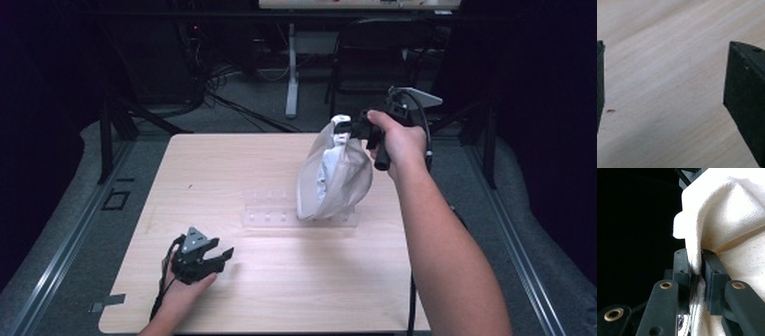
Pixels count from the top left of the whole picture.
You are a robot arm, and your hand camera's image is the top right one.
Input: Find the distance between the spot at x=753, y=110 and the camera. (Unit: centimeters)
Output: 9.0 cm
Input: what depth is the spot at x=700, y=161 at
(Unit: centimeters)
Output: 13.5 cm
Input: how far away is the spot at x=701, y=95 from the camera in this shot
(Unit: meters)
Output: 0.151 m
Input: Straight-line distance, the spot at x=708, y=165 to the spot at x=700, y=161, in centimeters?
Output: 0.4 cm
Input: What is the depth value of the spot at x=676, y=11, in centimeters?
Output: 17.7 cm
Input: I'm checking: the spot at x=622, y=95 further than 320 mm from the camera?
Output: No
